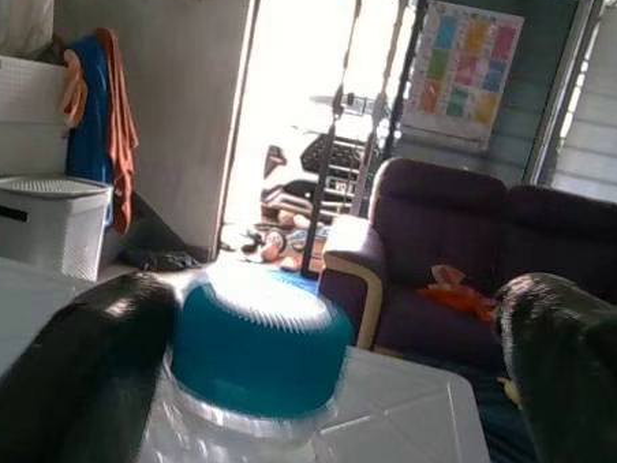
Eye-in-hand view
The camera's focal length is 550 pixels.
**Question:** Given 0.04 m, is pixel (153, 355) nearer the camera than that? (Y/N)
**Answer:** N.

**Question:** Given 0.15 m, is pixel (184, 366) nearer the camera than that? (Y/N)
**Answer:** Y.

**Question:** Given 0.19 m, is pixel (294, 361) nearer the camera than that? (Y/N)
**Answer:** Y.

